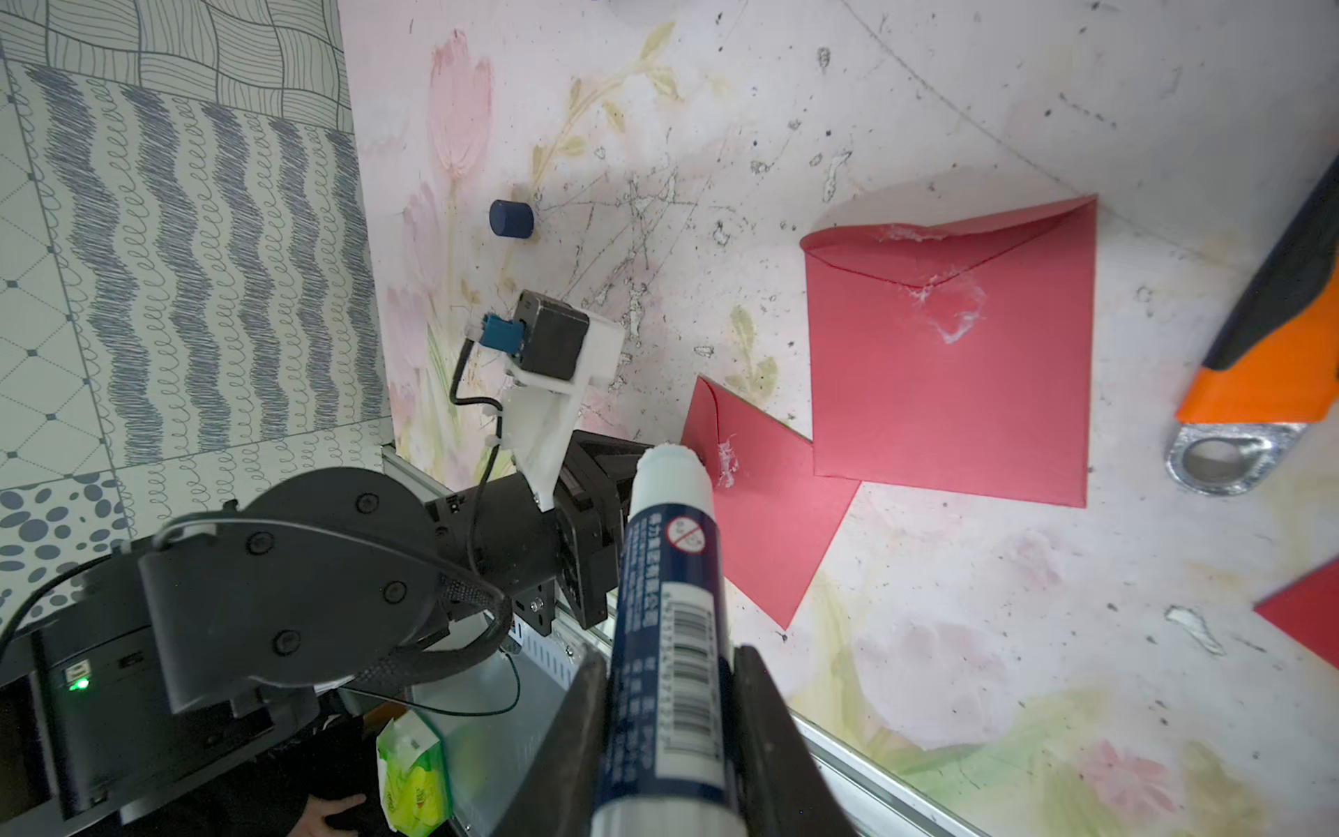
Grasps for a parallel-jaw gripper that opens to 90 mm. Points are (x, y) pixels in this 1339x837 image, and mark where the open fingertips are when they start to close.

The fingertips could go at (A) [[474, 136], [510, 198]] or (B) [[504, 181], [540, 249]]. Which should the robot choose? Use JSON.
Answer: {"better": "B", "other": "misses"}

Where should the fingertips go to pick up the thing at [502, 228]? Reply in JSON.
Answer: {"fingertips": [[510, 195], [529, 243]]}

